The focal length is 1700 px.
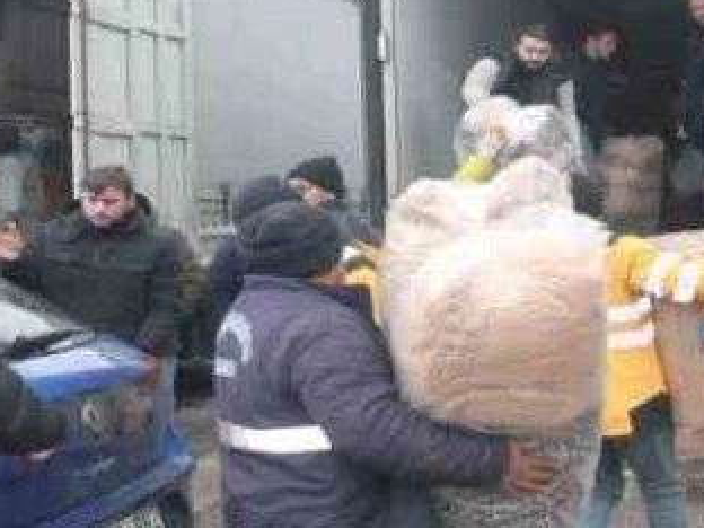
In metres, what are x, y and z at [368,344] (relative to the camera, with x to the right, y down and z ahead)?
(0.03, 0.15, 3.29)

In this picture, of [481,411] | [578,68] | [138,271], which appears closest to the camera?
[481,411]

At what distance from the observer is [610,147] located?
8068 millimetres

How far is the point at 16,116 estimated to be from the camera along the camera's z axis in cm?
1211

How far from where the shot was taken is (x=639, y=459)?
17.9ft

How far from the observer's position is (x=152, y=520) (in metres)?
4.69

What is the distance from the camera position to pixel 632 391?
5357 millimetres

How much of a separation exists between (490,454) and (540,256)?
383mm

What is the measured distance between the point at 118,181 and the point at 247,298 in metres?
3.07

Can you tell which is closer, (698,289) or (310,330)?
(310,330)

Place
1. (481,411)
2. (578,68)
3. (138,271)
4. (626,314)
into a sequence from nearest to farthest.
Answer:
(481,411) → (626,314) → (138,271) → (578,68)

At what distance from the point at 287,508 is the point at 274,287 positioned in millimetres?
444

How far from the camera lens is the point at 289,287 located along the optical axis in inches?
134

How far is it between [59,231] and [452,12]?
12.0ft

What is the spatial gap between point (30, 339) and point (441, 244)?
1.50m

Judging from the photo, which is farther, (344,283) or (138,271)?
(138,271)

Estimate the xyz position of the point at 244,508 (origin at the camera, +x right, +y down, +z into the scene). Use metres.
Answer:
(-0.21, 0.49, 3.39)

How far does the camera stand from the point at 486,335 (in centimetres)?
311

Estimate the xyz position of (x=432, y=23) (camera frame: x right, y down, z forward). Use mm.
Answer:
(420, -1259, 8969)

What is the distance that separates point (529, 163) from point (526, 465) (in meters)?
0.88

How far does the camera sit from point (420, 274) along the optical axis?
3246mm

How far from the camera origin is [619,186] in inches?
313

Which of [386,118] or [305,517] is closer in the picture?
[305,517]
